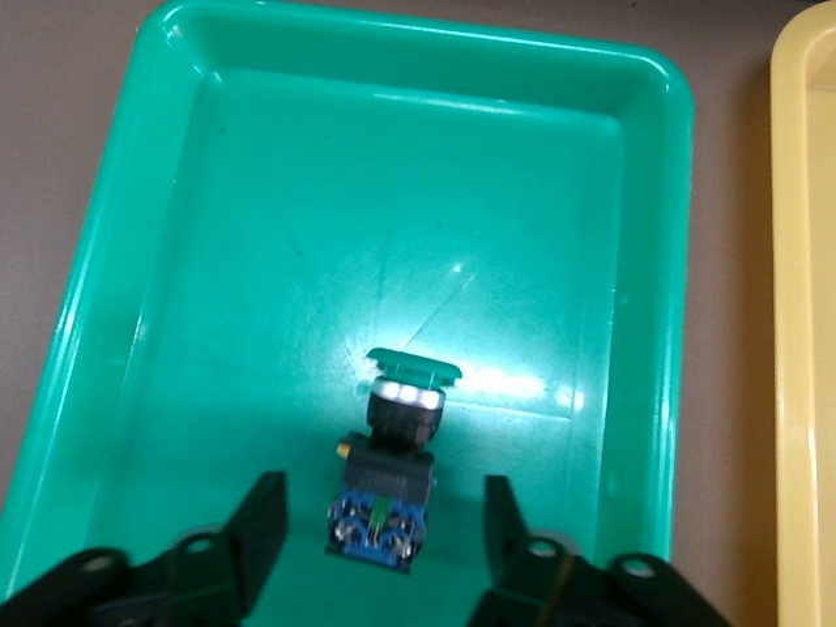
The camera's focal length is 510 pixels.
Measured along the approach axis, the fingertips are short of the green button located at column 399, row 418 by 3.2 centimeters.
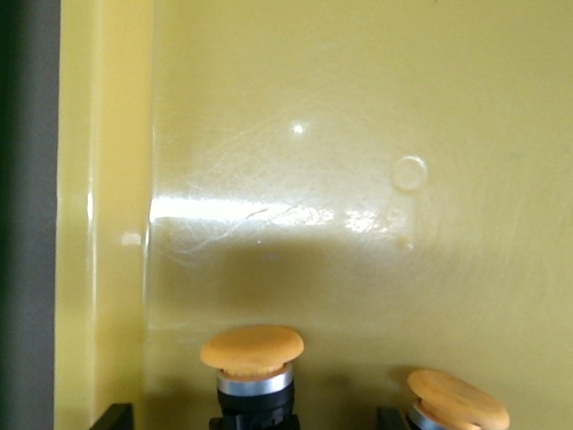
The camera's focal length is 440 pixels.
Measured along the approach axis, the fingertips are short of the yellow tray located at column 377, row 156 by 3.2 centimeters.
